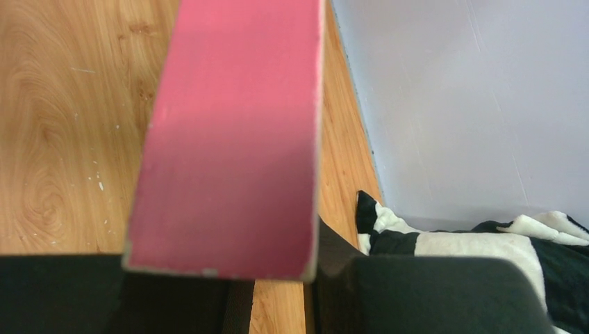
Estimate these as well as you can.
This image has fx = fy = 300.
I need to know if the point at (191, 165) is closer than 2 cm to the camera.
Nope.
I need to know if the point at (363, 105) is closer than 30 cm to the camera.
Nope.
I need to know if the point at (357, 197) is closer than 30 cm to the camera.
Nope.
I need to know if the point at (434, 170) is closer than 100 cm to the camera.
Yep.
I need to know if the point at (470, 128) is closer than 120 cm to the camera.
Yep.
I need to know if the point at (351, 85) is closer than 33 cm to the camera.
Nope.
